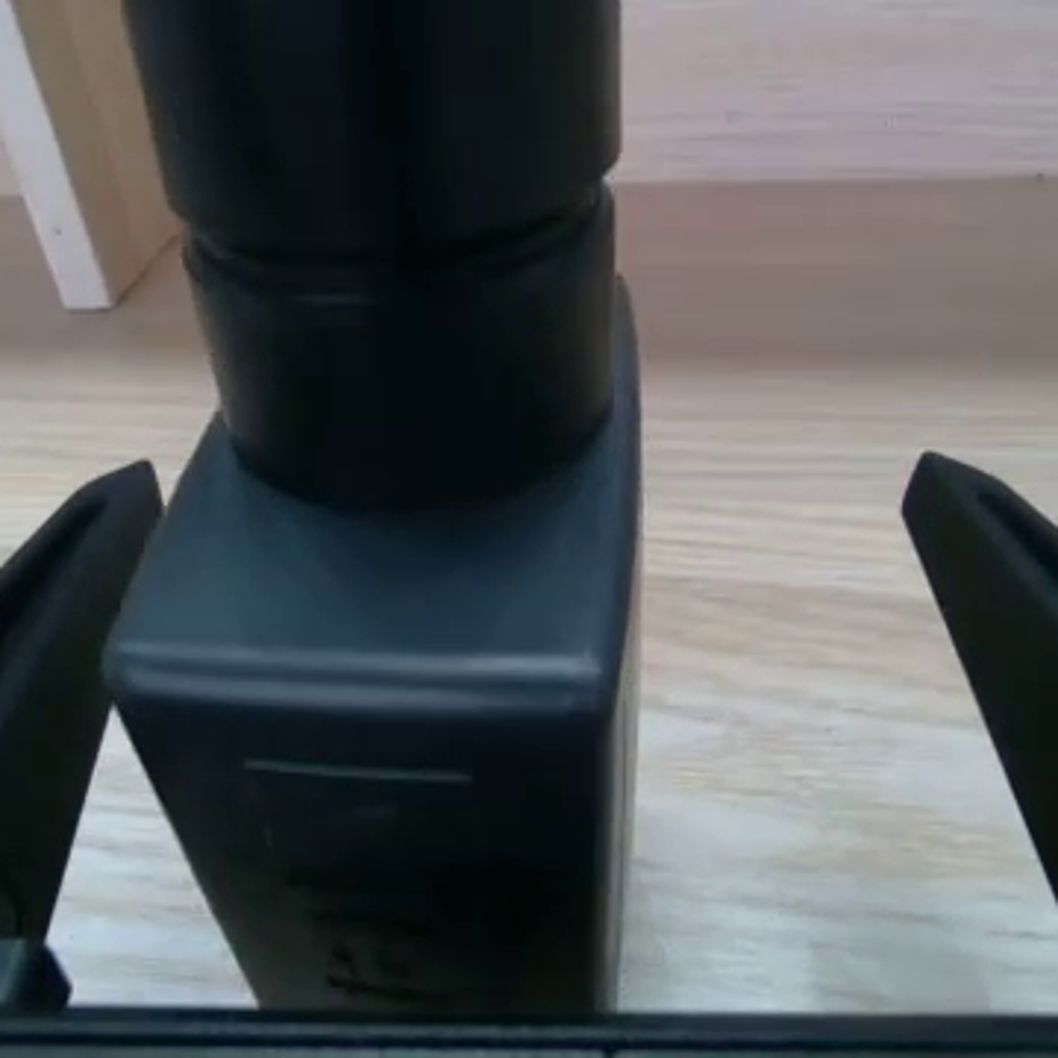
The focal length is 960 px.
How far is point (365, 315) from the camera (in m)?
0.06
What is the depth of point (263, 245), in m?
0.06
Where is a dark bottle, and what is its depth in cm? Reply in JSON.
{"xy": [371, 648], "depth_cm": 6.1}
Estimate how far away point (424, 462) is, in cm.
6.7
